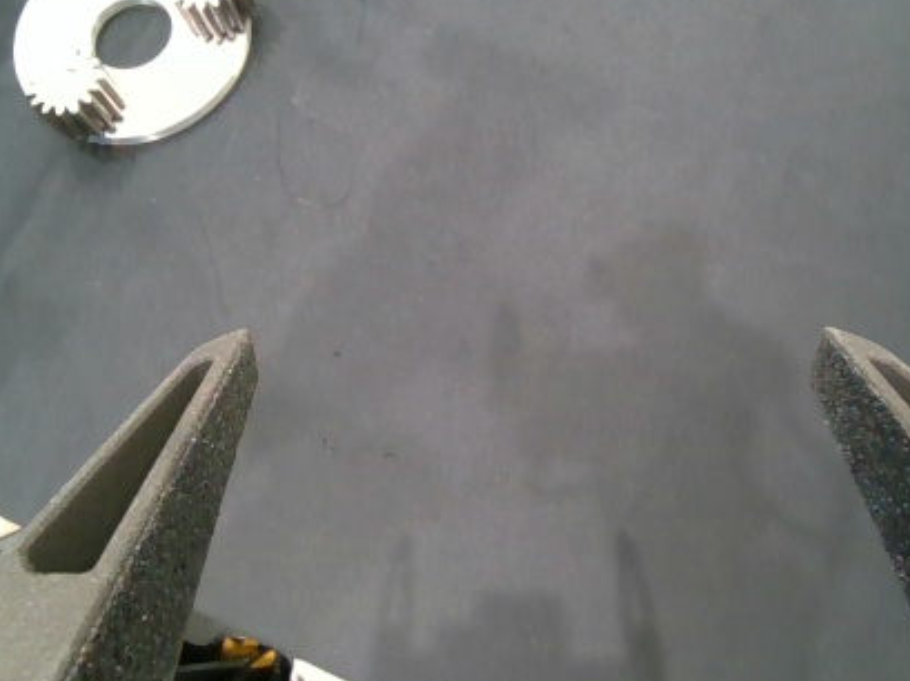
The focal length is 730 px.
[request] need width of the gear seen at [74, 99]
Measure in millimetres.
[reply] Somewhere near 40 mm.
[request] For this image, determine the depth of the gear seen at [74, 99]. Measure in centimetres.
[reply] That's 37.7 cm.
